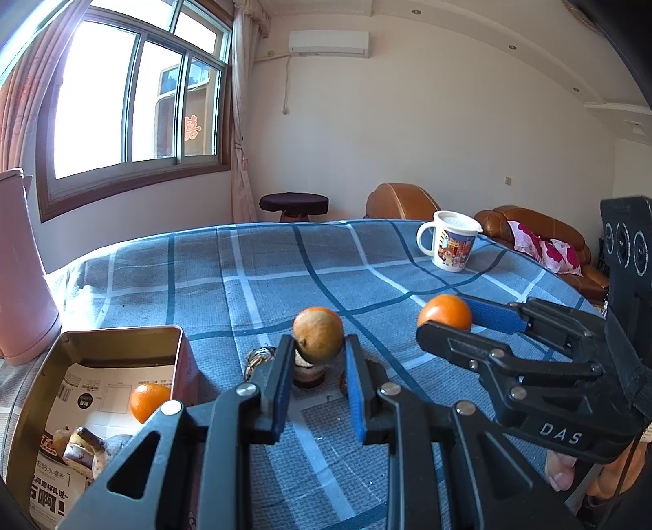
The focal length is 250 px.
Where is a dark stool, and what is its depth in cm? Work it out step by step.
Position in the image: (294, 204)
Edges: (260, 207), (328, 207)
Apparent size = 328 - 260 = 68 px
Real size: about 57.8 cm
Depth = focal length * real size / apparent size = 250 * 57.8 / 68 = 212.5 cm
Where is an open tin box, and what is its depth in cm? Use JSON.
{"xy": [122, 338], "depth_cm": 16.8}
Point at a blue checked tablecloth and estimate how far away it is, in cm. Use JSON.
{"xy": [285, 269], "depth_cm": 36.9}
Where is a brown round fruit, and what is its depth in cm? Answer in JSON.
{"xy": [318, 335], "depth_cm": 11.3}
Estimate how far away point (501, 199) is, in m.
2.19
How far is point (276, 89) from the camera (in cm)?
197.1
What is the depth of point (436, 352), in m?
0.12
